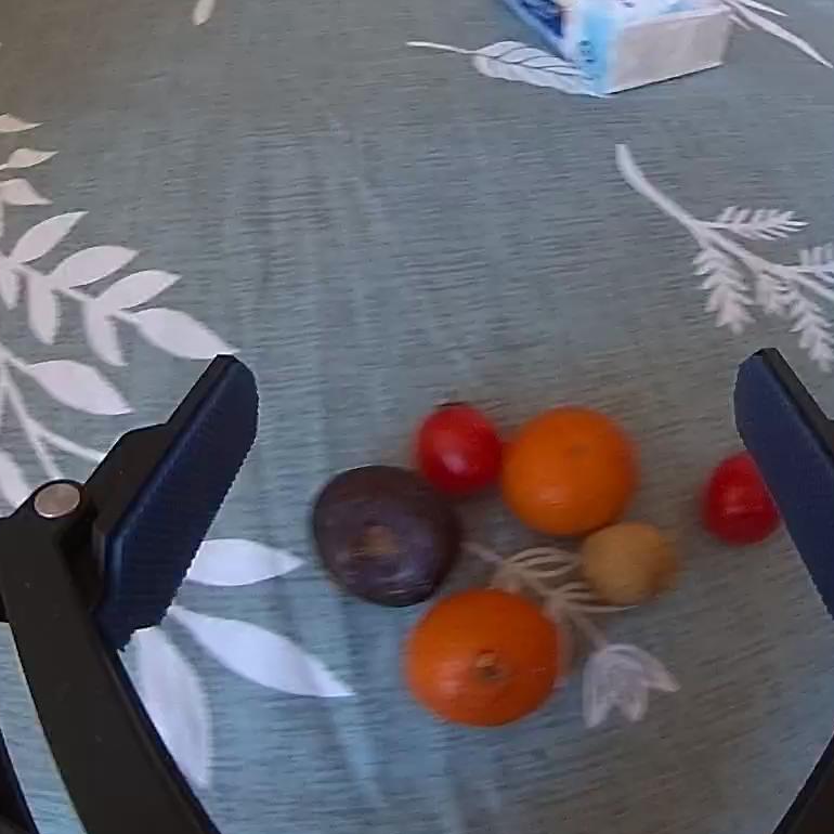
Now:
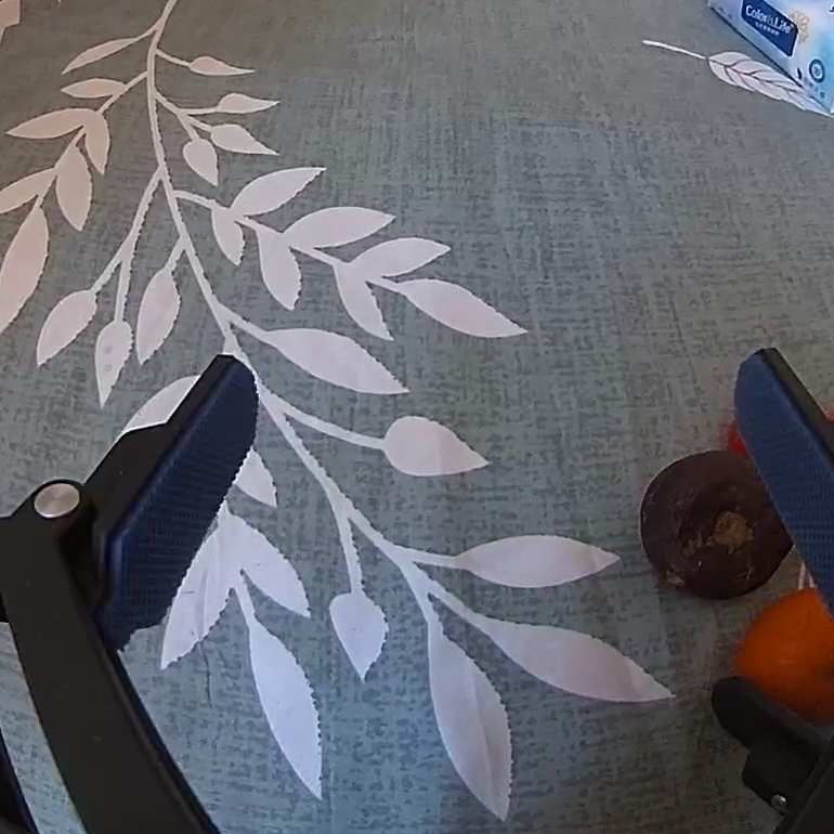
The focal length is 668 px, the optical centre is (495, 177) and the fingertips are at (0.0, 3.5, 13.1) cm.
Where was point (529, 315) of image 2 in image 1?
[242, 335]
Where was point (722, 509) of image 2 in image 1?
[368, 523]
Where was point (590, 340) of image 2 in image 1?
[296, 356]
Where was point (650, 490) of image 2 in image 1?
[317, 501]
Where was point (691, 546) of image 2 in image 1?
[341, 556]
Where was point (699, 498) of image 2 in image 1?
[344, 512]
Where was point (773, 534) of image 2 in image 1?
[442, 546]
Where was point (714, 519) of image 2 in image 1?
[361, 532]
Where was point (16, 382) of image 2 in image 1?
out of view
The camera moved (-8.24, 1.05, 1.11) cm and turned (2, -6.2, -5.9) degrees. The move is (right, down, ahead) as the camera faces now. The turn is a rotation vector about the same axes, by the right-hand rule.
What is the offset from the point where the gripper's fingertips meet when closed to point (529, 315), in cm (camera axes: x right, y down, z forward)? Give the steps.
Same point in image 1: (242, 335)
Lens distortion: too large to triangulate
Estimated depth: about 21.5 cm
Right of the camera = (x - centre x) * depth / focal length = (529 - 495) * 21.5 / 668 = 1.1 cm
Down from the camera = (y - centre y) * depth / focal length = (315 - 177) * 21.5 / 668 = 4.4 cm
From the fingertips = (right, down, depth) - fingertips = (1.1, 4.4, 21.5) - (0.0, 3.5, 13.1) = (1.1, 0.9, 8.4) cm
Would the fingertips close on that exact spot? no
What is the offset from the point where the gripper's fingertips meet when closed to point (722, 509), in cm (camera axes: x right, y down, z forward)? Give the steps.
Same point in image 1: (368, 523)
Lens distortion: too large to triangulate
Estimated depth: about 14.4 cm
Right of the camera: about 5.6 cm
Down from the camera: about 8.2 cm
From the fingertips = (right, down, depth) - fingertips = (5.6, 8.2, 14.4) - (0.0, 3.5, 13.1) = (5.6, 4.7, 1.3) cm
Would the fingertips close on that exact spot? no
